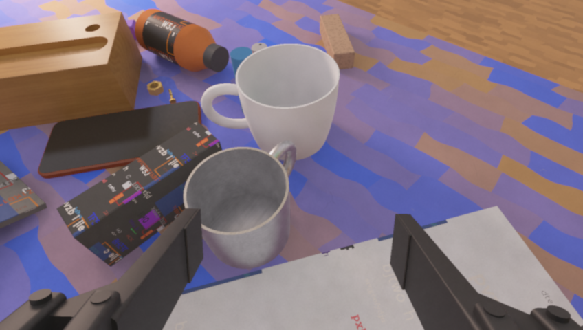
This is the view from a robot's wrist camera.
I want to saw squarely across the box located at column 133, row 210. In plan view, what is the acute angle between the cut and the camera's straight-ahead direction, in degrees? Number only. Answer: 44
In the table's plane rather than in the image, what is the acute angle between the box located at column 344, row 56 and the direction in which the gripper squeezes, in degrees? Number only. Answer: 81
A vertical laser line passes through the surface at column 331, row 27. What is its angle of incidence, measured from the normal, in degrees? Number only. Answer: 0
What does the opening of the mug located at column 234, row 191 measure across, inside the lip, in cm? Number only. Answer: 7.0
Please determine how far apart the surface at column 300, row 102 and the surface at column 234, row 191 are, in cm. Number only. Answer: 13.1
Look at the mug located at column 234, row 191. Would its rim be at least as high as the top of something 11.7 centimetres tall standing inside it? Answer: No.
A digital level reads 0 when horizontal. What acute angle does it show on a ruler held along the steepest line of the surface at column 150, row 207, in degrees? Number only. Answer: 90
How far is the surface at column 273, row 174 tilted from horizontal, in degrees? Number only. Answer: 89
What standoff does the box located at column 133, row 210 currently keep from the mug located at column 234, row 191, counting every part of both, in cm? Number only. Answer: 1.6
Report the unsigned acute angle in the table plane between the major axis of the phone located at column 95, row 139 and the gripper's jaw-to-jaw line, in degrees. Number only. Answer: 13
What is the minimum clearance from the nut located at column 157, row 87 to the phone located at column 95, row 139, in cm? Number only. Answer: 2.6
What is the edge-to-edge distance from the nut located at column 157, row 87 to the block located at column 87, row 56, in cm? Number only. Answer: 1.5
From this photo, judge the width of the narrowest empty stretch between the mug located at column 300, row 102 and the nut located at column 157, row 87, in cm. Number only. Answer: 10.7
